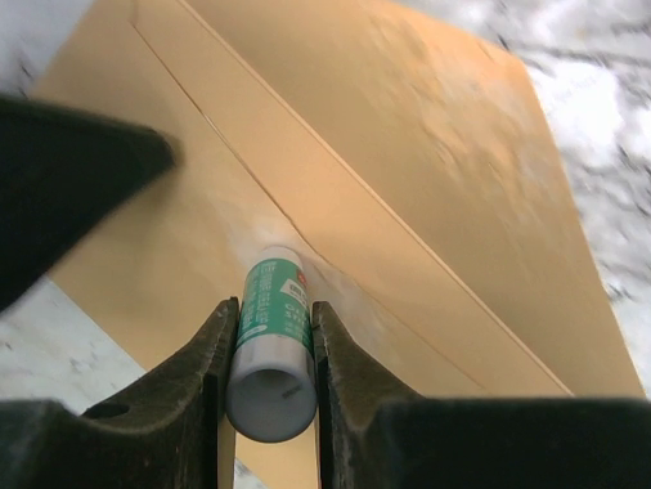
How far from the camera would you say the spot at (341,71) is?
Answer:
15.6 cm
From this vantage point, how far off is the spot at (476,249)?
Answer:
16.4 cm
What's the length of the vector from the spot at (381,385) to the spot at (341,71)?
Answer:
10.5 cm
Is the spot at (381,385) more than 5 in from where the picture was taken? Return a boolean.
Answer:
False
